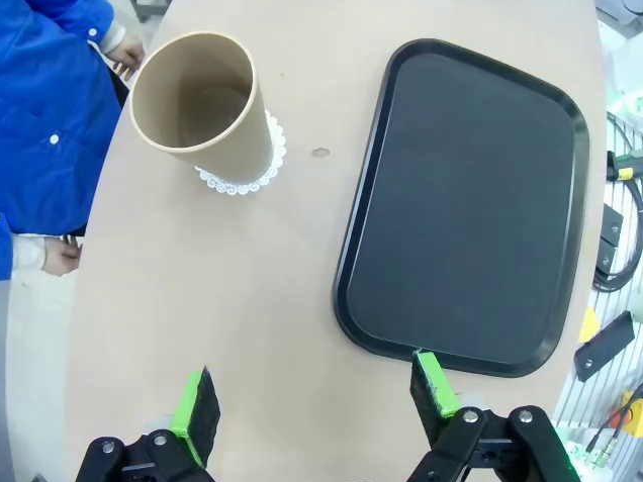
Euclidean distance the spot at pixel (343,306) to the spot at pixel (8,159) (millimetres): 458
depth gap the spot at pixel (583,336) vs the spot at pixel (525,50) (millimetres): 110
Distance (the spot at pixel (525,50), the spot at pixel (583,336)) (millimetres): 449
sensor-to-spot at pixel (609,309) distance (millimetres): 504
